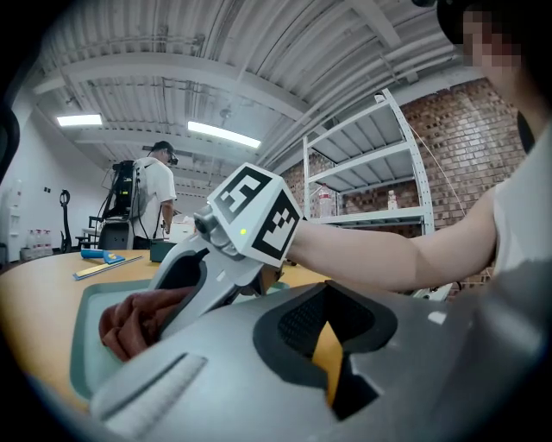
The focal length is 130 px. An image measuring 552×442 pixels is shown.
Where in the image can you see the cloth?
(129, 326)

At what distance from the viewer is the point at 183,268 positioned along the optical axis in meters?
0.124

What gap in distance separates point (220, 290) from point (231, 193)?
8.4 cm

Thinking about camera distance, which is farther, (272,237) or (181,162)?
(181,162)

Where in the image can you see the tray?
[84,321]

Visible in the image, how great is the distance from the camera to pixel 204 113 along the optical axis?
74.36 inches

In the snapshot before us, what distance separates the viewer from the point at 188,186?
159.15 inches

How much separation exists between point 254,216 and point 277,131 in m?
3.126

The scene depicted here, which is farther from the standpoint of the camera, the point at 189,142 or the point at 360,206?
the point at 189,142

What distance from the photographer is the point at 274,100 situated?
1372 millimetres

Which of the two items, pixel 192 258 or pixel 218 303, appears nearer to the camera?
pixel 218 303

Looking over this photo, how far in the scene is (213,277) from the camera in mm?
100

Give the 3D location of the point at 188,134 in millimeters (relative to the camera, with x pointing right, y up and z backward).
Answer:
(-2087, 2007, -2364)

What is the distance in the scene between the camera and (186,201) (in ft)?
13.089

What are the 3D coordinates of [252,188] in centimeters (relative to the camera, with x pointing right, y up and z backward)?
(-2.1, 2.6, -10.5)

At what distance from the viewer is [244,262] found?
10.5 cm

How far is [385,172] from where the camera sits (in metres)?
0.939

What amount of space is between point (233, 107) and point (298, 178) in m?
1.867

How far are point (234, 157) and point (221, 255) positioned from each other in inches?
143.19
